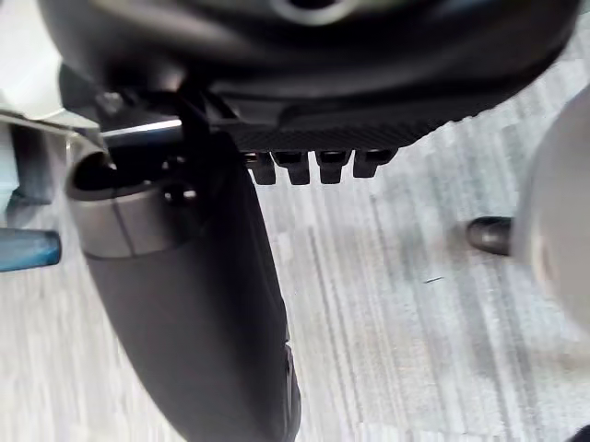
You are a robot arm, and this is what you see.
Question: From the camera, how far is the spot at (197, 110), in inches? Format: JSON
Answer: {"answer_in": 2.1}

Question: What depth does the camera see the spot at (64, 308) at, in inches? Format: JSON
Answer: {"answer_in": 53.7}

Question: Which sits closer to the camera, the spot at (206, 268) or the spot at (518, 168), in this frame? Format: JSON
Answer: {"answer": "spot at (206, 268)"}

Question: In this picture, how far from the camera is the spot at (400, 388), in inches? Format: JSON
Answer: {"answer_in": 23.5}

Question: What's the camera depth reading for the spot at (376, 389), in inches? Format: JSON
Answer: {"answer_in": 24.4}

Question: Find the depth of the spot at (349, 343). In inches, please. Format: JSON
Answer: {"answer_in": 25.7}

